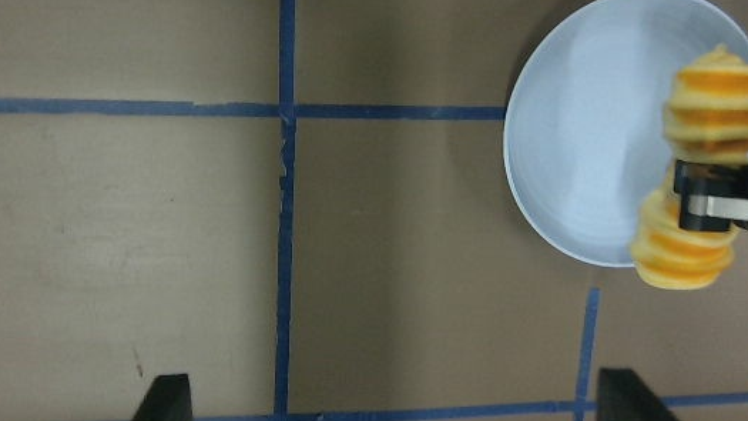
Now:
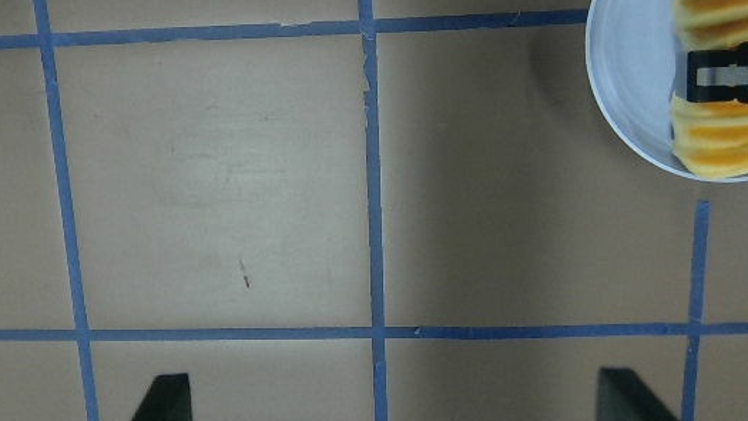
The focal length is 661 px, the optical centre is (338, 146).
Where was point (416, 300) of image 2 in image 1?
[321, 386]
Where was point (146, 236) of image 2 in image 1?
[25, 324]
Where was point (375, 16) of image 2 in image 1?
[296, 101]
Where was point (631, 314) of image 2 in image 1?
[525, 394]
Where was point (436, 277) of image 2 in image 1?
[343, 363]
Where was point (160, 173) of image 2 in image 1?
[46, 256]
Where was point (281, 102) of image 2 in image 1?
[190, 183]
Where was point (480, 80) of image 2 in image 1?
[398, 170]
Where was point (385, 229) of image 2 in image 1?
[293, 315]
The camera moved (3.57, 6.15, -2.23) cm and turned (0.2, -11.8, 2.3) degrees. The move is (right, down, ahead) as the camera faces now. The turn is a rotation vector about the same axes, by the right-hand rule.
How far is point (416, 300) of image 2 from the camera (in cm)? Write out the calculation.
In image 1: (321, 386)
Lens distortion: small
Corrected for the turn = (321, 386) rotated by (-0.2, 11.8, -2.3) degrees = (468, 391)
Disparity in y = 391 - 300 = 91 px
Pixels from centre = 391 - 146 = 245 px
Depth = (focal length × move down - pixels from centre × move ahead) / disparity = (661 × 6.15 - 245 × (-2.23)) / 91 = (4065.15 - (-546.35)) / 91 = 4611.5 / 91 = 50.7 cm
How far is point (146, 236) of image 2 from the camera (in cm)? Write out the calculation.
In image 1: (25, 324)
Lens distortion: small
Corrected for the turn = (25, 324) rotated by (-0.2, 11.8, -2.3) degrees = (185, 323)
Disparity in y = 323 - 236 = 87 px
Pixels from centre = 323 - 146 = 177 px
Depth = (focal length × move down - pixels from centre × move ahead) / disparity = (661 × 6.15 - 177 × (-2.23)) / 87 = (4065.15 - (-394.71)) / 87 = 4459.86 / 87 = 51.3 cm
